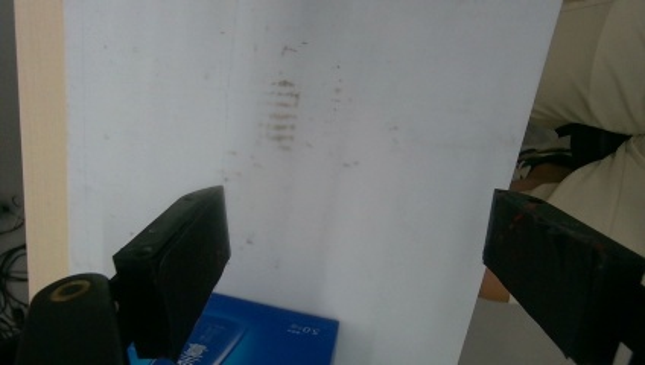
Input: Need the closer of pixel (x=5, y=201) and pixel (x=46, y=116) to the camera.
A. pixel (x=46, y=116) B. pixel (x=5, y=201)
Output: A. pixel (x=46, y=116)
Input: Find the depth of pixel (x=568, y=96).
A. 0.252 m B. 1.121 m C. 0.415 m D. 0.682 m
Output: C. 0.415 m
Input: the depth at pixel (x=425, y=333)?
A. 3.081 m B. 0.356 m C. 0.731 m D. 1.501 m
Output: B. 0.356 m
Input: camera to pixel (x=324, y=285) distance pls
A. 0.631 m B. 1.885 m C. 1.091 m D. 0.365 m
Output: D. 0.365 m
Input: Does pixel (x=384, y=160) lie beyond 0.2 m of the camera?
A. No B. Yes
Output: B. Yes
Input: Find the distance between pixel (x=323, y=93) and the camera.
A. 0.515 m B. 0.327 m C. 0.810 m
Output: B. 0.327 m
